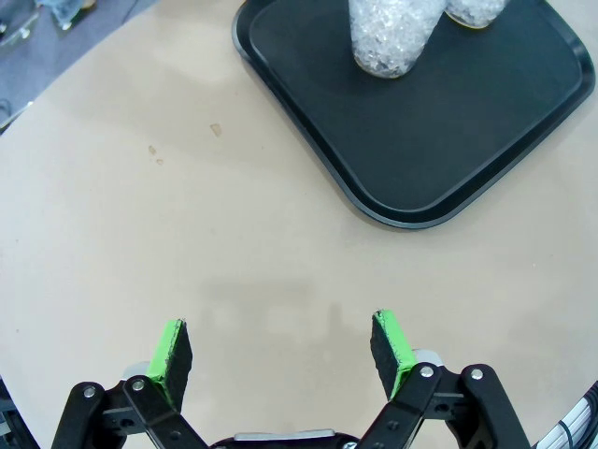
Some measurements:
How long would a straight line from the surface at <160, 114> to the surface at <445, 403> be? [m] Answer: 0.290
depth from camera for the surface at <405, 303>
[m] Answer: 0.236
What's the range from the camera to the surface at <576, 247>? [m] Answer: 0.224
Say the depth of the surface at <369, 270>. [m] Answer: 0.241
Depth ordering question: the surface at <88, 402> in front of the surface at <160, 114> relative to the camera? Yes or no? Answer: Yes
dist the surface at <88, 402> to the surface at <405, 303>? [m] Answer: 0.213
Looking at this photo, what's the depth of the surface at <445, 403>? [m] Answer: 0.091
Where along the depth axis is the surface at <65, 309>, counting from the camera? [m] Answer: 0.262
